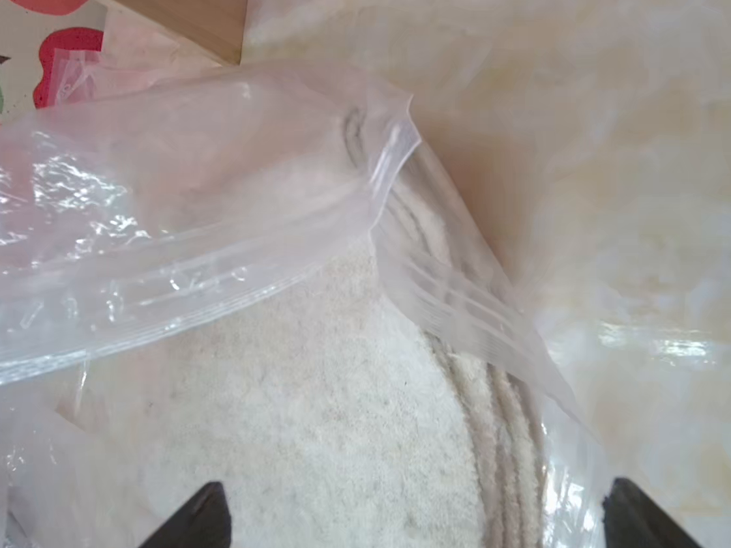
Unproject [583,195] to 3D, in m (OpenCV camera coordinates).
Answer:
(0.103, -0.035, 0.196)

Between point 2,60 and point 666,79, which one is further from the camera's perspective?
point 2,60

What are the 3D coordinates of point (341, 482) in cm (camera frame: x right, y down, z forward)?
(-1.1, 10.0, 23.2)

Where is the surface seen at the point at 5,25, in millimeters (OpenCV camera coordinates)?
(-458, -298, 605)

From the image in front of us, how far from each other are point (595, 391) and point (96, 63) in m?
0.680

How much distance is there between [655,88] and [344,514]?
0.243 metres

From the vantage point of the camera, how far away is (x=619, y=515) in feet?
0.286

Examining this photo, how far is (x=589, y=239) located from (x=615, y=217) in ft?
0.047

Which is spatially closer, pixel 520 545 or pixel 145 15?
pixel 520 545

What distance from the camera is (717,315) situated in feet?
0.523

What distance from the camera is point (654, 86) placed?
0.181 metres

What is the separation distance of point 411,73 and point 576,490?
0.759 feet

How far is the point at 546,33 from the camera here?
0.215m

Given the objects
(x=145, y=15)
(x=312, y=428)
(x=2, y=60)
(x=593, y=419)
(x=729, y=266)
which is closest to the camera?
(x=729, y=266)

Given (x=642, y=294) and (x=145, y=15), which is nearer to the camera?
(x=642, y=294)

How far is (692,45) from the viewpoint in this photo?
0.173 m

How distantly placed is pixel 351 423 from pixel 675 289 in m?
0.159

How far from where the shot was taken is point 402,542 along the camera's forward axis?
8.42 inches

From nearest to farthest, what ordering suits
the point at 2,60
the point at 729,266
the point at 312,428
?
1. the point at 729,266
2. the point at 312,428
3. the point at 2,60

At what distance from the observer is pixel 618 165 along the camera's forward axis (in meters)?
0.187

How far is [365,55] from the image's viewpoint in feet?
0.979

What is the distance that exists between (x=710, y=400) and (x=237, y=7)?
1.409 feet

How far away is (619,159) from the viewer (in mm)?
188
